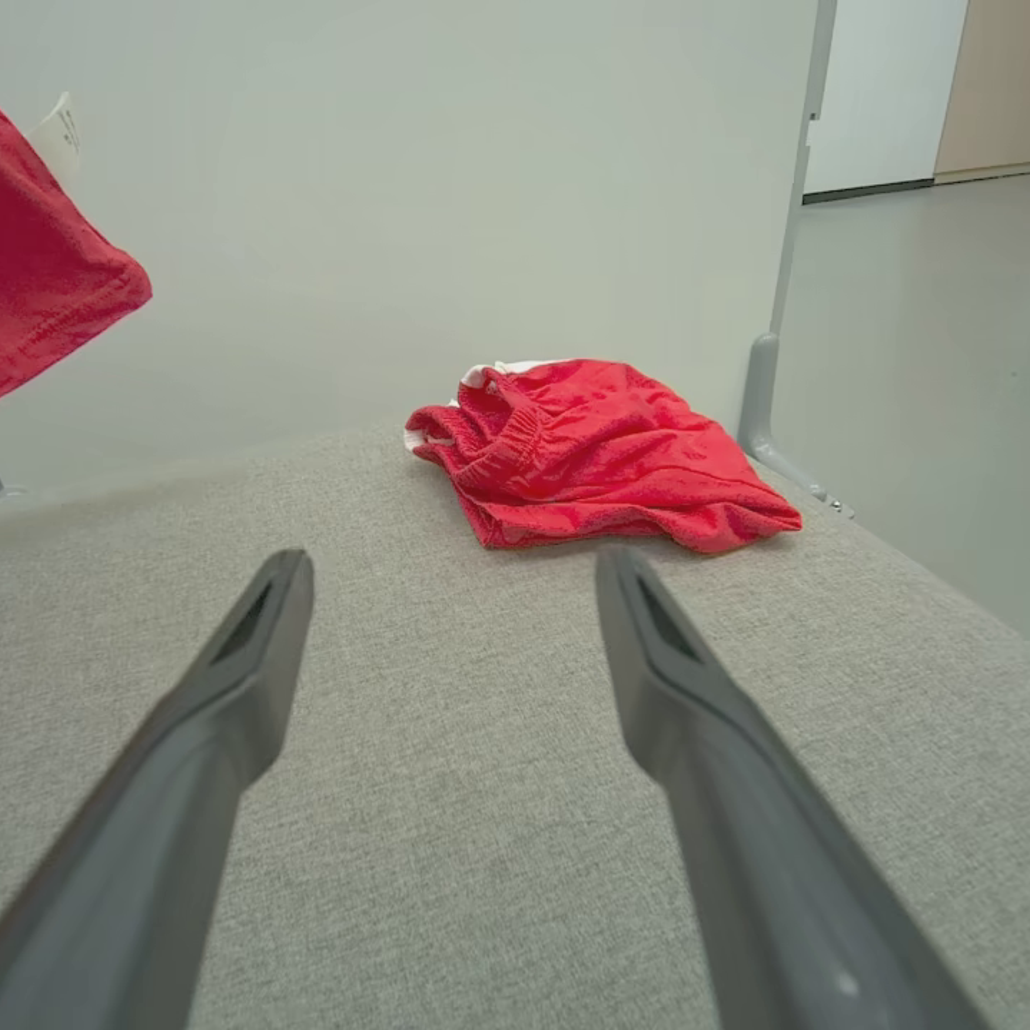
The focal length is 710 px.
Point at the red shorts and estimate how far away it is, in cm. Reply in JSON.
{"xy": [601, 451], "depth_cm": 34.7}
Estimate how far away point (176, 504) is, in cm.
40.5
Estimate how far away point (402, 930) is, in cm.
19.4
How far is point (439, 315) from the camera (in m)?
0.80
